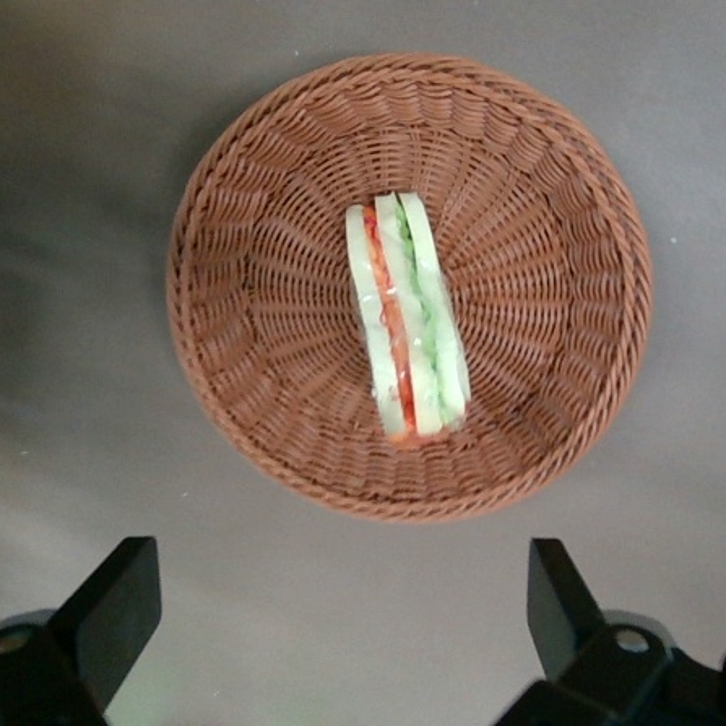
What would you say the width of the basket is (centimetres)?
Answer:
29.1cm
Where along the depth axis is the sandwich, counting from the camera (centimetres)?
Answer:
34.5cm
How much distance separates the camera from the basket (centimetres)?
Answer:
38.1cm
